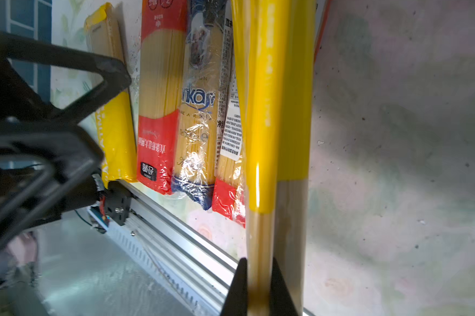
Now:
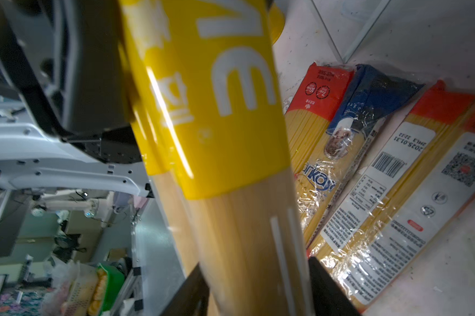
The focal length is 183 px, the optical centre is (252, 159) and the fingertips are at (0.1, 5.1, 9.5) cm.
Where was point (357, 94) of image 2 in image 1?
out of view
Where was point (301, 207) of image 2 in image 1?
[192, 137]
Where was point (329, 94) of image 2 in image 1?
out of view
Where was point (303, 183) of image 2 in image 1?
[185, 111]
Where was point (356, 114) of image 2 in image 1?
[202, 5]
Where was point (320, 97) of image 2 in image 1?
[166, 5]
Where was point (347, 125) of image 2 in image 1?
[199, 22]
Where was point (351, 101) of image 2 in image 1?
out of view
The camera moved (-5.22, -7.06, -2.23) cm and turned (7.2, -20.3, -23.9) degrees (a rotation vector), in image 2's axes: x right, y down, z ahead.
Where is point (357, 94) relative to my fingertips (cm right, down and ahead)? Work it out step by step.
Same point in image 1: out of view, so can't triangulate
Depth ≈ 23.9 cm
Right of the camera ≈ 13.7 cm
Down from the camera ≈ -7.9 cm
From the fingertips = (right, down, depth) − fingertips = (13.7, -7.9, 23.9) − (0.1, 5.1, 9.5) = (13.6, -13.0, 14.4) cm
Between the fingers? no
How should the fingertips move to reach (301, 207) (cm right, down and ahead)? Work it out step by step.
Same point in image 1: (192, 137)
Lens distortion: small, but non-square pixels can throw off triangulation
Depth ≈ 26.2 cm
Right of the camera ≈ 7.0 cm
Down from the camera ≈ 6.4 cm
From the fingertips = (right, down, depth) − fingertips = (7.0, 6.4, 26.2) − (0.1, 5.1, 9.5) = (6.9, 1.3, 16.7) cm
Between the fingers? no
